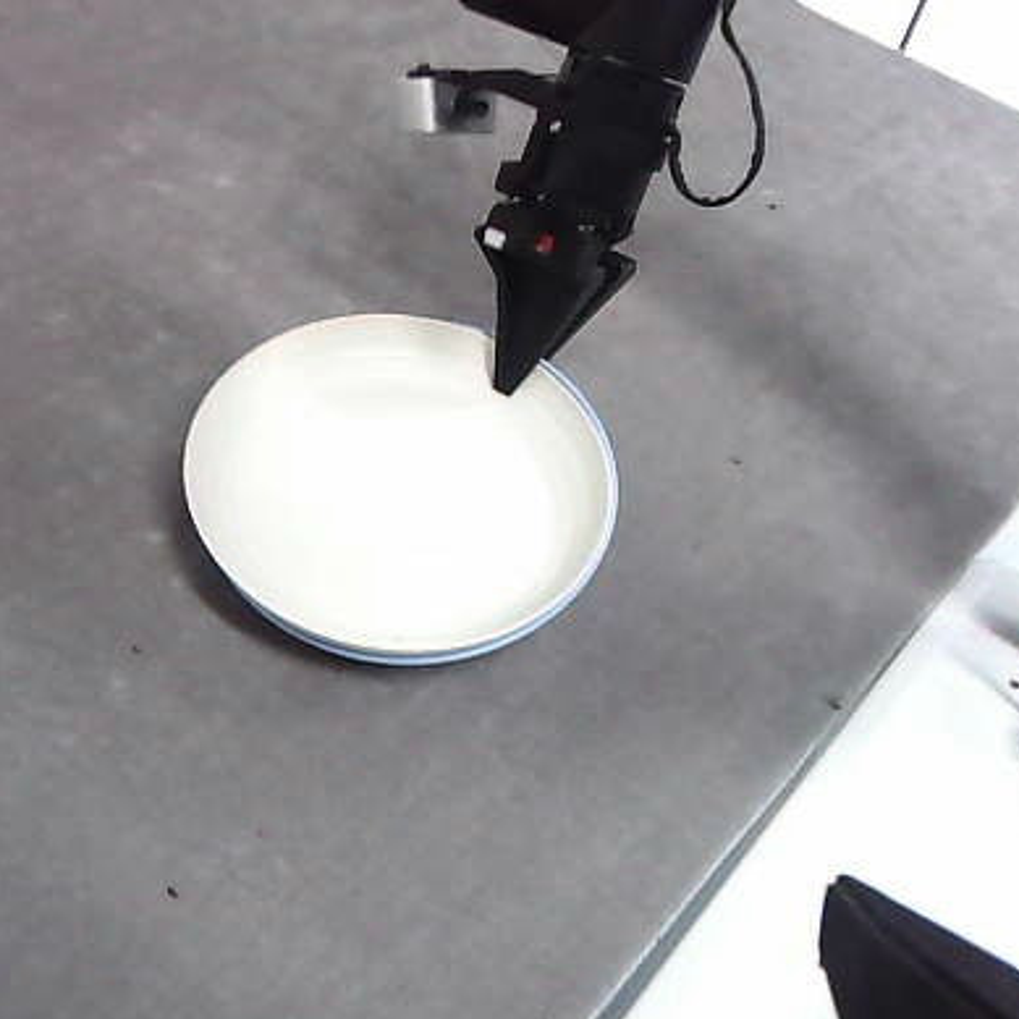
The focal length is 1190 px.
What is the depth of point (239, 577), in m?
0.549
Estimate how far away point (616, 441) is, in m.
0.664
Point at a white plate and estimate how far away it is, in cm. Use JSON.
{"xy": [404, 512], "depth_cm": 59.9}
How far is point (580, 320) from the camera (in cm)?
60.9
